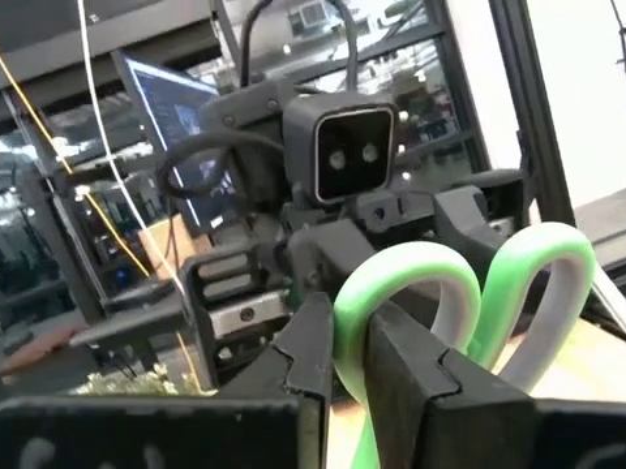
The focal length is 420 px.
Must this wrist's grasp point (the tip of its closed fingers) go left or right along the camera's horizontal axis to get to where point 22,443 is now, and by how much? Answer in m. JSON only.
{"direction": "left", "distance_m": 0.033}

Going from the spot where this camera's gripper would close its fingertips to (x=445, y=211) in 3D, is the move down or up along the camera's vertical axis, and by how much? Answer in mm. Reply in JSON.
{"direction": "up", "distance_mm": 30}

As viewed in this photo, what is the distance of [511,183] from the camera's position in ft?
0.750

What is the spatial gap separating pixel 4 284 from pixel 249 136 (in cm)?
373.1

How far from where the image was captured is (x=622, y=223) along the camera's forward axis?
9.247 ft

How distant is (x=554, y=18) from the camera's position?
120.86 inches

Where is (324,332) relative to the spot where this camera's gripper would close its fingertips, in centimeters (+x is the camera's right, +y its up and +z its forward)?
(-0.7, 0.2, -3.1)

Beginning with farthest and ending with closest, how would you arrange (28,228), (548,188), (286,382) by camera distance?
(28,228) → (548,188) → (286,382)

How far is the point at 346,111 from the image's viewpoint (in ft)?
0.653

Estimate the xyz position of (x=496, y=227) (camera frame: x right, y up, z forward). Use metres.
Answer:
(0.100, 0.004, 0.230)

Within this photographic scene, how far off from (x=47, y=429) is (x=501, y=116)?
367.5 centimetres

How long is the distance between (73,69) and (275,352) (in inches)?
125.13

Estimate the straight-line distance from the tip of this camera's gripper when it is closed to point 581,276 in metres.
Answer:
0.063

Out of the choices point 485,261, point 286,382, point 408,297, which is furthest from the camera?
point 485,261

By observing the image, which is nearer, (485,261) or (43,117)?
(485,261)

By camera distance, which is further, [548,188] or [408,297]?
[548,188]

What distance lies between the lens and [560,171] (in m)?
0.600

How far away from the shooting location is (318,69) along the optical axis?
3349 mm

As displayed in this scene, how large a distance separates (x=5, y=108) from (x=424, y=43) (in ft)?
9.903

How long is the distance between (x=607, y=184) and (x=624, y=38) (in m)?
1.053

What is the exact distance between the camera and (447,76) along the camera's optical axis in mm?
3381

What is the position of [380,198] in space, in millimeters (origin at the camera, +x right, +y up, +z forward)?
(34, 18, 213)

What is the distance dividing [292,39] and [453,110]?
1401 mm

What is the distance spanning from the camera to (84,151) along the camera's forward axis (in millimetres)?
3036

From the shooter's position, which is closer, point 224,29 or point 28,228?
point 224,29

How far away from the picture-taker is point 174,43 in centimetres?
279.4

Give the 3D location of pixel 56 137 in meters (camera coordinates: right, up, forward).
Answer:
(-1.842, 0.698, 2.996)
